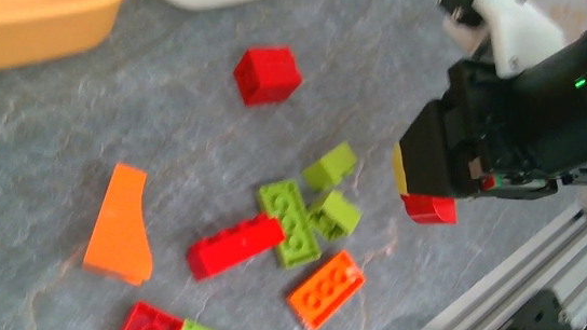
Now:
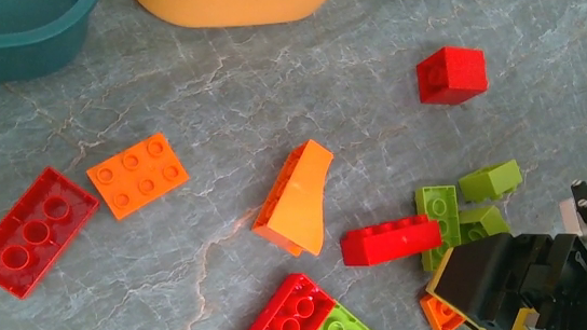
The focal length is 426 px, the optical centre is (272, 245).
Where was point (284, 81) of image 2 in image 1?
[89, 111]
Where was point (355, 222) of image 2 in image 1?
[198, 236]
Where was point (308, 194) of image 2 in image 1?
[125, 219]
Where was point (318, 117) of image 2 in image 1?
[136, 140]
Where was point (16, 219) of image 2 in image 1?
out of view
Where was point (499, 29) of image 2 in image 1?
[311, 26]
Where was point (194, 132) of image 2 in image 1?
out of view
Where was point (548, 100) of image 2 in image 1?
[375, 83]
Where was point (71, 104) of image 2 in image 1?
out of view
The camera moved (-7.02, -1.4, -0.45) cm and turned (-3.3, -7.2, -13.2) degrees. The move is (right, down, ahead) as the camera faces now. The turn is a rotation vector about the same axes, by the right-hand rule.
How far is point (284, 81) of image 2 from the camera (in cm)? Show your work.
Match in image 1: (89, 111)
Lens distortion: small
With the camera's turn undone = (89, 111) rotated by (3.3, 7.2, 13.2) degrees = (183, 58)
Parallax in x = 183 − 284 = -101 px
Pixels from centre = 183 − 272 = -89 px
Depth = (focal length × move right − pixels from centre × move ahead) ÷ parallax = (426 × (-7.02) − (-89) × (-0.45)) ÷ (-101) = (-2990.52 − 40.05) ÷ (-101) = -3030.57 ÷ (-101) = 30.0 cm
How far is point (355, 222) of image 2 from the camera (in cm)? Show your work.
Match in image 1: (198, 236)
Lens distortion: small
With the camera's turn undone = (198, 236) rotated by (3.3, 7.2, 13.2) degrees = (258, 201)
Parallax in x = 258 − 355 = -97 px
Pixels from centre = 258 − 272 = -14 px
Depth = (focal length × move right − pixels from centre × move ahead) ÷ parallax = (426 × (-7.02) − (-14) × (-0.45)) ÷ (-97) = (-2990.52 − 6.3) ÷ (-97) = -2996.82 ÷ (-97) = 30.9 cm
